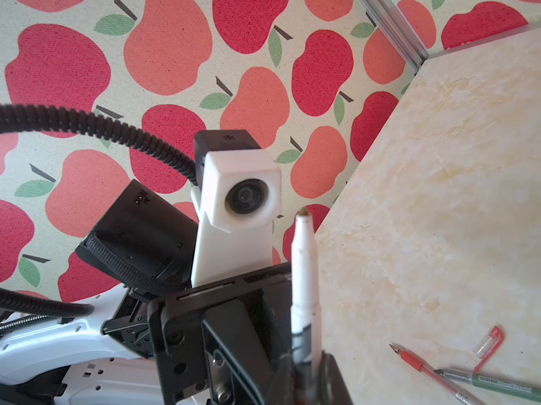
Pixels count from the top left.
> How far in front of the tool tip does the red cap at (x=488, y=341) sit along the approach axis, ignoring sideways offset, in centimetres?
I'd say 13.3 cm.
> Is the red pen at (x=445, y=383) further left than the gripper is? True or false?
False.
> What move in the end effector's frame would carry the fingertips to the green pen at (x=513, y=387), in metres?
The gripper should go 0.196 m right, 0.153 m down and 0.088 m forward.
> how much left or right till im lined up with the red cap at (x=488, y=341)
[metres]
Around 0.200 m right.
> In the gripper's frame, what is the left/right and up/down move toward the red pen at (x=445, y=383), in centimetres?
The sideways and vertical offset from the gripper's axis to the red pen at (x=445, y=383) is 15.9 cm right and 19.8 cm down.
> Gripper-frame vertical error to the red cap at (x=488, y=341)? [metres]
The TCP, moving up or down in the end effector's frame to center on the red cap at (x=488, y=341), needs to go 0.150 m down.
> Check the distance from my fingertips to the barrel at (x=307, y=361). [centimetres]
Roughly 1.6 cm.
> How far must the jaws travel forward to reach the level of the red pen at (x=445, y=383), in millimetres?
120 mm from the fingertips.
